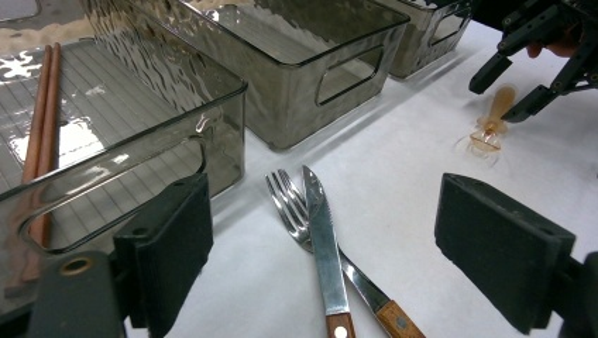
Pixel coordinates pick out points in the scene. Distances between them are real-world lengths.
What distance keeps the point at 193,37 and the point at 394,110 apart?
193mm

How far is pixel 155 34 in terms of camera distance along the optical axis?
0.218 meters

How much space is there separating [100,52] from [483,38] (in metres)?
0.502

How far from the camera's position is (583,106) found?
351 mm

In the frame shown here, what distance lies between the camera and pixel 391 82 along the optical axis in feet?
1.101

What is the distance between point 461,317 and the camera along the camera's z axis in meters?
0.172

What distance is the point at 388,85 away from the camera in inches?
13.01

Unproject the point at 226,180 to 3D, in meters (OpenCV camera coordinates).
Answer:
(-0.048, 0.008, 0.205)

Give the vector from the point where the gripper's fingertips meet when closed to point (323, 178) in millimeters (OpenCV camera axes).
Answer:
(9, -1, 116)

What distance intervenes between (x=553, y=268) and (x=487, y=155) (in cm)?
24.1

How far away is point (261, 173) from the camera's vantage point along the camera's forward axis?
22.6cm

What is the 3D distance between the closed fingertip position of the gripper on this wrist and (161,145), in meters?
0.082

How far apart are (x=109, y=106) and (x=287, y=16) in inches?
8.85

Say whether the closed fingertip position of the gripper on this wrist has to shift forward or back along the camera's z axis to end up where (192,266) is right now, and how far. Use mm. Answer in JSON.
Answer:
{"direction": "back", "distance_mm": 31}

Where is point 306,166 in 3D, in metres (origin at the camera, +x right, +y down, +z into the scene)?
(0.006, -0.002, 0.227)

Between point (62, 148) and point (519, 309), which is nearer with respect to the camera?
point (519, 309)

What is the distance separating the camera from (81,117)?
0.788 feet

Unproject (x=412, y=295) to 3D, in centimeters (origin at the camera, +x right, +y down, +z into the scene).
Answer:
(6.6, 7.3, 17.8)

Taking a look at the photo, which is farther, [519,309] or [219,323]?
[219,323]

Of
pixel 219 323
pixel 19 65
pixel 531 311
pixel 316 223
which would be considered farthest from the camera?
pixel 19 65

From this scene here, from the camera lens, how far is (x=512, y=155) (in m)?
0.276

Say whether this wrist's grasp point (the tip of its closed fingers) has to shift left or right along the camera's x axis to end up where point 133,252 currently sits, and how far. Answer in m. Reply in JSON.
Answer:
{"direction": "left", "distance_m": 0.044}

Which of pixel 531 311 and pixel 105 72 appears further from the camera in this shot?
pixel 105 72

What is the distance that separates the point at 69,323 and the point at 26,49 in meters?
0.362

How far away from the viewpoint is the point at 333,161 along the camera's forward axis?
243 mm

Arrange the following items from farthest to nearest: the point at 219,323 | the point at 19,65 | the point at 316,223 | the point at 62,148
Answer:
the point at 19,65, the point at 62,148, the point at 316,223, the point at 219,323

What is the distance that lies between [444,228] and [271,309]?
0.108 metres
